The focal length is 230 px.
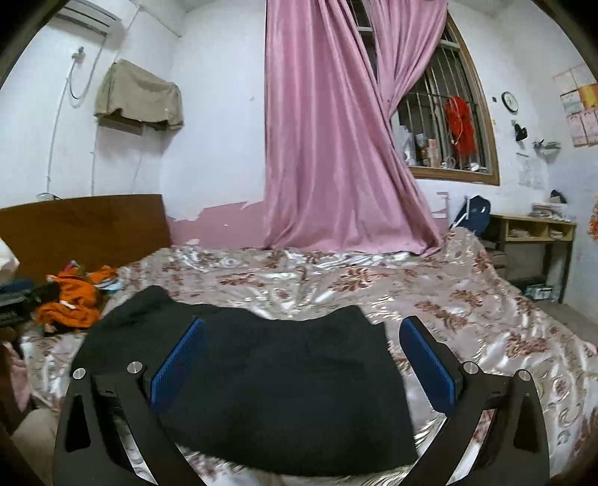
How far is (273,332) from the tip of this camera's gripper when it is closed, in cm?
23.9

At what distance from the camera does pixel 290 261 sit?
39.08 inches

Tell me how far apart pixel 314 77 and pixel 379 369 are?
1536 mm

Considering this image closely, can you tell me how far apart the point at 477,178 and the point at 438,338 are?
1.494 m

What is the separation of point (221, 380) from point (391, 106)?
1.647m

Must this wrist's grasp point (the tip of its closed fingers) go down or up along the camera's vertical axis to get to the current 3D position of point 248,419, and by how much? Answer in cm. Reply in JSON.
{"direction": "down", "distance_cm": 14.3}

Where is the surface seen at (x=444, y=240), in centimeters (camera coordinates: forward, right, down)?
(113.9, 82.9, -6.8)

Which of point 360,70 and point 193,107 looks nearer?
point 360,70

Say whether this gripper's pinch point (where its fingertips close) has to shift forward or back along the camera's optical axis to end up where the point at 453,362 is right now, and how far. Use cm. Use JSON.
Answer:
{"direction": "back", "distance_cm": 6.3}

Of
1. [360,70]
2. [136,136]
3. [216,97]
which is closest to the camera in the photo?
[360,70]

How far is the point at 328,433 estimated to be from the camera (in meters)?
0.183

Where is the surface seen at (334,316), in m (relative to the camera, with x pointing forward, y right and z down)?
(0.399, 0.061, 0.114)

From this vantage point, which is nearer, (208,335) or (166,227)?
(208,335)

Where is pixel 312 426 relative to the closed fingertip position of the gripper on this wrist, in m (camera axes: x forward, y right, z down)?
(0.062, 0.012, 0.145)

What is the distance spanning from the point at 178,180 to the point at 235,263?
935 mm

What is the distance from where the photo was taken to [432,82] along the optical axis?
3.833ft

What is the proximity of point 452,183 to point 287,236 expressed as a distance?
1195 millimetres

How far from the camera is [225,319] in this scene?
376 millimetres

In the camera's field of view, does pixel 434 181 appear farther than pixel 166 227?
No

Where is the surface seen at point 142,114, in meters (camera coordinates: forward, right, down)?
(1.102, -1.092, -0.961)

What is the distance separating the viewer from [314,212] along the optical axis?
4.554ft

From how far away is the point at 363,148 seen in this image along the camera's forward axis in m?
1.223

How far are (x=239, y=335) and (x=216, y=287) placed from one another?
42.9 cm

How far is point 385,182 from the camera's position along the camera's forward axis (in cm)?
124.5

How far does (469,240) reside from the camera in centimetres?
98.9

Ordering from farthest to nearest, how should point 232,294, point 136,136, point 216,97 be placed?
point 216,97, point 136,136, point 232,294

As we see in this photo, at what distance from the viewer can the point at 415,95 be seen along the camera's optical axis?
4.042ft
